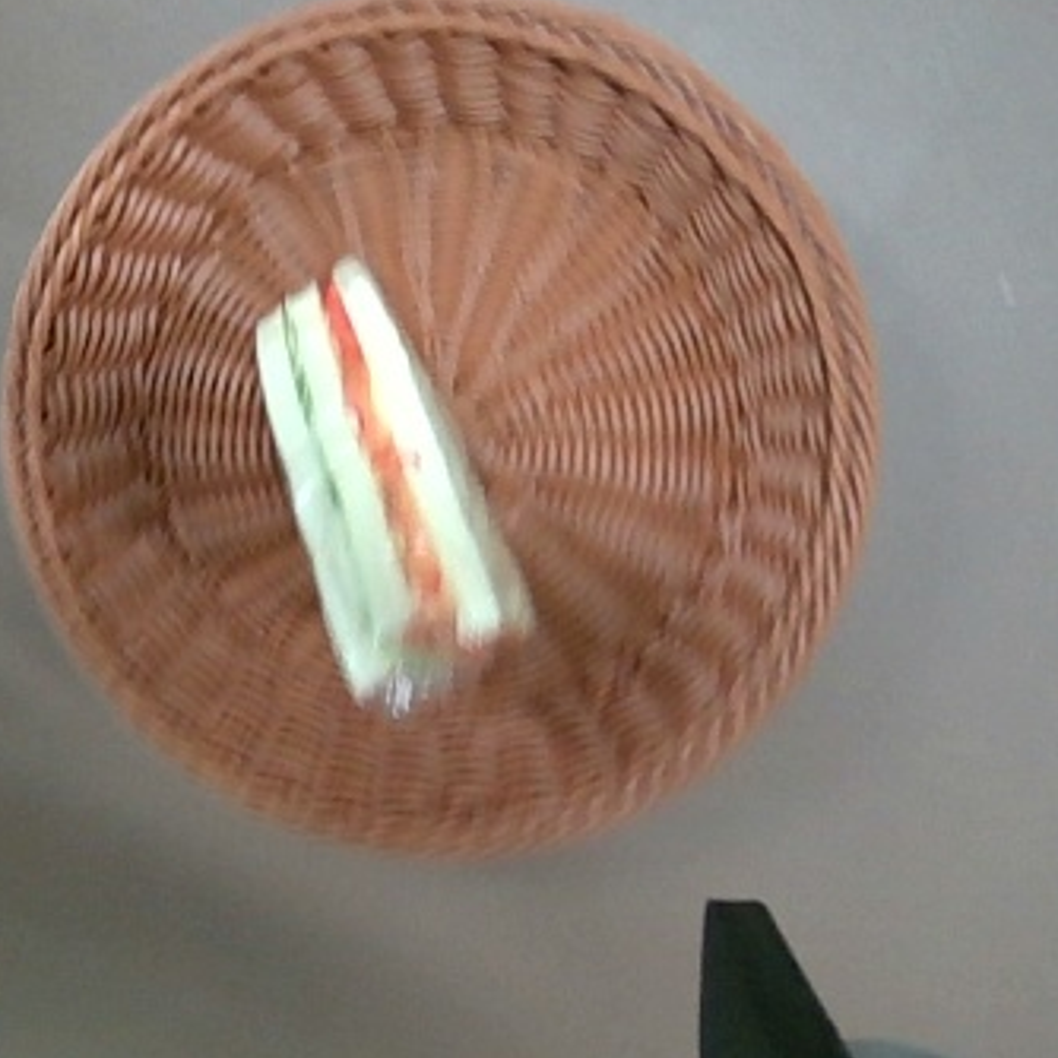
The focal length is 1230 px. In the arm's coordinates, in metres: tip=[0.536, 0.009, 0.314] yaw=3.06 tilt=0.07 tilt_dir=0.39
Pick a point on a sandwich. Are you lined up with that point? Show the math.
Sandwich: pixel (388, 492)
Where the gripper would land: (440, 570)
Offset right in the picture ≈ -0.017 m
Offset up in the picture ≈ 0.019 m
Picture right, in the arm's axes = (cos(yaw), sin(yaw)) = (cos(3.06), sin(3.06)) = (-0.997, 0.082)
Picture up, in the arm's axes = (-sin(yaw), cos(yaw)) = (-0.082, -0.997)
Move = offset right × picture right + offset up × picture up = -0.017 × (-0.997, 0.082) + 0.019 × (-0.082, -0.997) = (0.015, -0.020) m
Target = tip + move = (0.536, 0.009) + (0.015, -0.020) = (0.551, -0.011) m
Length of the move = √(0.015² + (-0.020)²) = 0.025 m
Lined up (within 0.02 m)? 0.025 ≥ 0.02, so no
